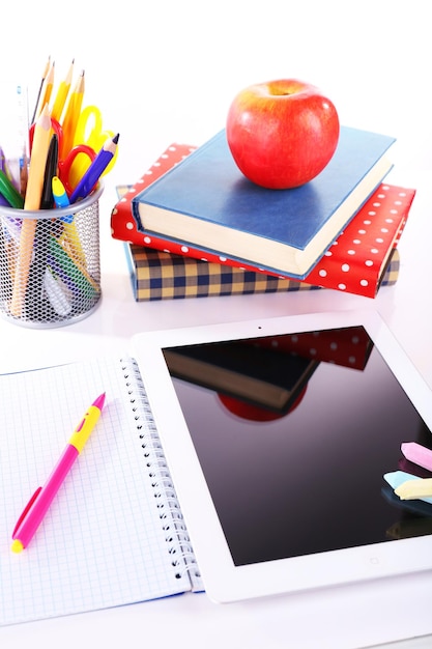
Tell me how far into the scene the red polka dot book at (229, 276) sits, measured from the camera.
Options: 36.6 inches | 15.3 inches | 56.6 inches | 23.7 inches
36.6 inches
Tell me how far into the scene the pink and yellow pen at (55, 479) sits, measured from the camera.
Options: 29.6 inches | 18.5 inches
29.6 inches
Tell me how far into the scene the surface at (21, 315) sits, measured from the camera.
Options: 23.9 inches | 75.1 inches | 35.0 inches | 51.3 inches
35.0 inches
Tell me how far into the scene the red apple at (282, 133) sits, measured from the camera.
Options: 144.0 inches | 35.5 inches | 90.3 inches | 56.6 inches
35.5 inches
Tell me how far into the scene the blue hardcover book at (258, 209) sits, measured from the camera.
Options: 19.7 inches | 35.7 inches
35.7 inches
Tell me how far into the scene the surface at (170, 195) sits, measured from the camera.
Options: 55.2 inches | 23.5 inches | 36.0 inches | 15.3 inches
36.0 inches
